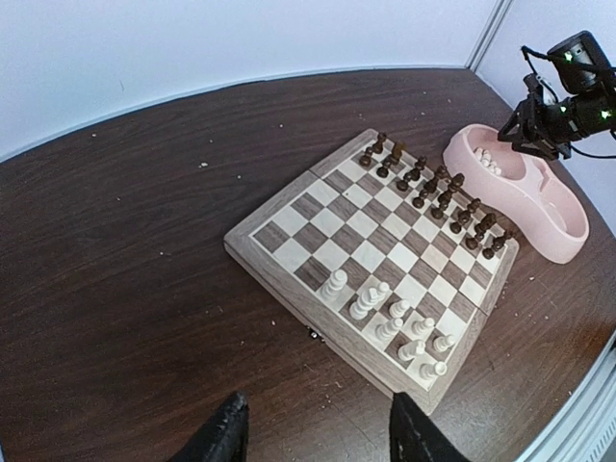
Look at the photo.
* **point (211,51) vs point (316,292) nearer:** point (316,292)
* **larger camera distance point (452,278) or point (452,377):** point (452,278)
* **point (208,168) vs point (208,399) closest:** point (208,399)
